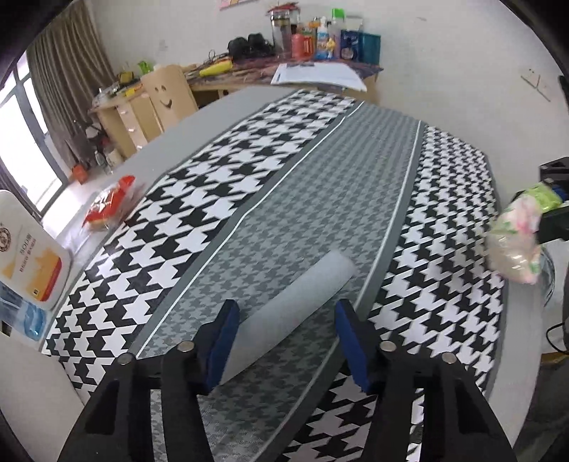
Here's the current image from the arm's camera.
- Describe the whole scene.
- A dark gripper reaches over a table covered with a black, white and grey patterned cloth, with a pale object between its fingers. Another dark gripper at the right edge holds something pale green and pinkish. In the background, a cluttered wooden table with bottles and other items stands against a light wall, and there is a curtain by a window on the left.
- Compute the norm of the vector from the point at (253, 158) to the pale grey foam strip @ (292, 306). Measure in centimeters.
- 16.4 centimeters
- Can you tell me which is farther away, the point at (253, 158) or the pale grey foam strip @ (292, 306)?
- The point at (253, 158)
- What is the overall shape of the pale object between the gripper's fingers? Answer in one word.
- Elongated
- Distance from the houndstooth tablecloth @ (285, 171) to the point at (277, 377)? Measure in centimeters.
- 17.5 centimeters
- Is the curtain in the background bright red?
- No, the curtain is a dull greyish brown.
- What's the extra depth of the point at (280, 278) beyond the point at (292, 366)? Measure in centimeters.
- 3.0 centimeters
